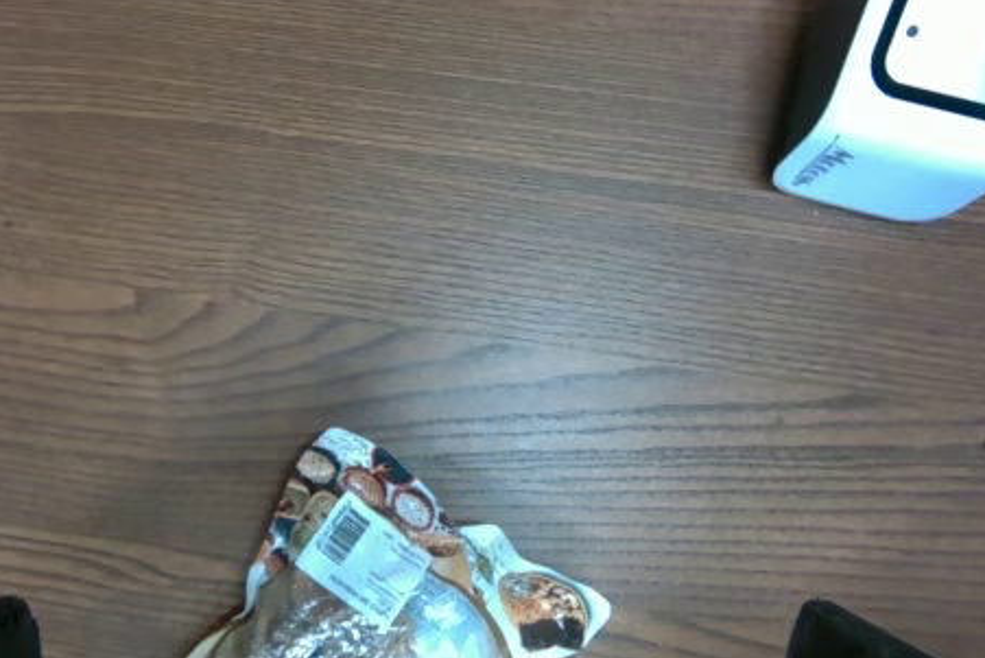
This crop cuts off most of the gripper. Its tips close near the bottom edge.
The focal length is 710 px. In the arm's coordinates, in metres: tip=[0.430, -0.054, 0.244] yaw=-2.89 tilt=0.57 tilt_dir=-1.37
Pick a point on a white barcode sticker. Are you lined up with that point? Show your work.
White barcode sticker: at (359, 558)
Where the gripper would land: (386, 520)
Offset right in the image ≈ -0.012 m
Offset up in the image ≈ -0.017 m
Image right, in the arm's axes = (cos(yaw), sin(yaw)) = (cos(-2.89), sin(-2.89)) = (-0.969, -0.249)
Image up, in the arm's axes = (-sin(yaw), cos(yaw)) = (0.249, -0.969)
Move = offset right × image right + offset up × image up = -0.012 × (-0.969, -0.249) + (-0.017) × (0.249, -0.969) = (0.007, 0.019) m
New position = tip + move = (0.430, -0.054) + (0.007, 0.019) = (0.437, -0.035) m
Distance to move = √(0.007² + 0.019²) = 0.02025 m
Lined up (within 0.02 m)? 0.02025 ≥ 0.02, so no
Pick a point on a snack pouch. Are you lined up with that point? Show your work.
Snack pouch: at (402, 637)
Where the gripper would land: (386, 520)
Offset right in the image ≈ 0.008 m
Offset up in the image ≈ -0.050 m
Image right, in the arm's axes = (cos(yaw), sin(yaw)) = (cos(-2.89), sin(-2.89)) = (-0.969, -0.249)
Image up, in the arm's axes = (-sin(yaw), cos(yaw)) = (0.249, -0.969)
Move = offset right × image right + offset up × image up = 0.008 × (-0.969, -0.249) + (-0.050) × (0.249, -0.969) = (-0.020, 0.046) m
New position = tip + move = (0.430, -0.054) + (-0.020, 0.046) = (0.410, -0.008) m
Distance to move = √((-0.020)² + 0.046²) = 0.050 m
Lined up (within 0.02 m)? 0.050 ≥ 0.02, so no
